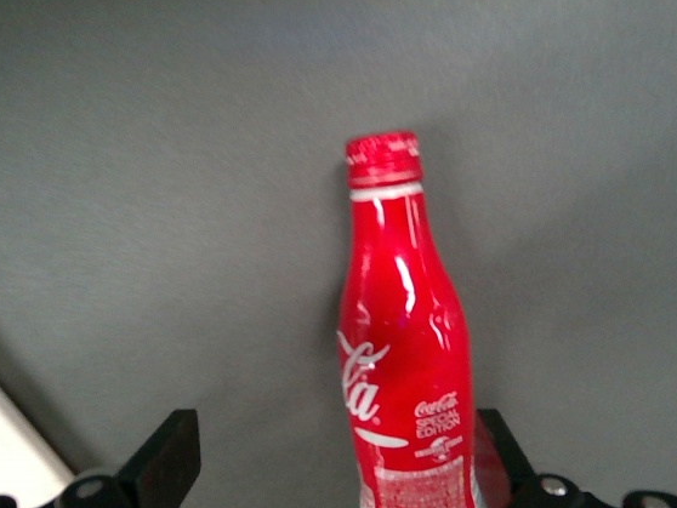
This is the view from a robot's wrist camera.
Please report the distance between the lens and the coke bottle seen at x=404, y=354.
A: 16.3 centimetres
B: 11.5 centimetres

A

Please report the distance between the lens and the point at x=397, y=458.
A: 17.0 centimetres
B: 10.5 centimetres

A

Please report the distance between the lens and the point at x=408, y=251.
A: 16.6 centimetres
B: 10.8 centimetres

A

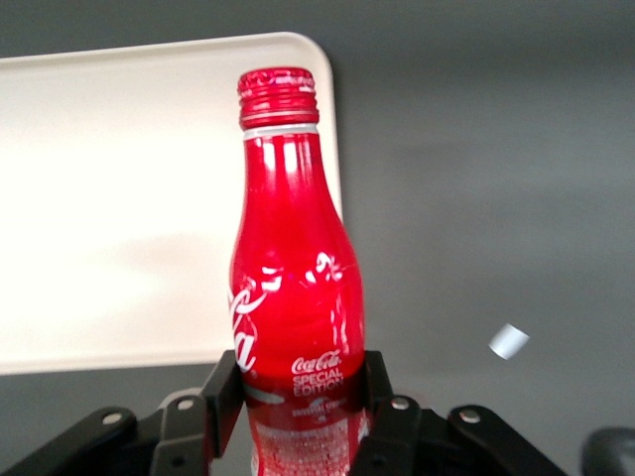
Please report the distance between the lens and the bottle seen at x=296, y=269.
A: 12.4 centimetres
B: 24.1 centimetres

A

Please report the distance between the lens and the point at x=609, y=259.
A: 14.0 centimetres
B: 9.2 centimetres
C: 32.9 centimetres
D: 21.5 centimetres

C

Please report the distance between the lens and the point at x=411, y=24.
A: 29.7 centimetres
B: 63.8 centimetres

A

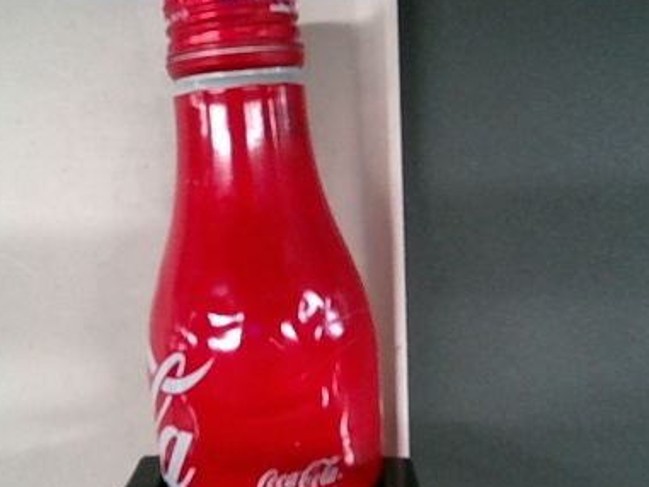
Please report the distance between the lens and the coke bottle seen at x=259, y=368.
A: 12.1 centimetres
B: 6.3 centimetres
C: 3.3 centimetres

A

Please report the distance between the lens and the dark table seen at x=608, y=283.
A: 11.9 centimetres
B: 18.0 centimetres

B

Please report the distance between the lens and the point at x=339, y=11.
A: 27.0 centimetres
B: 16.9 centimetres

B

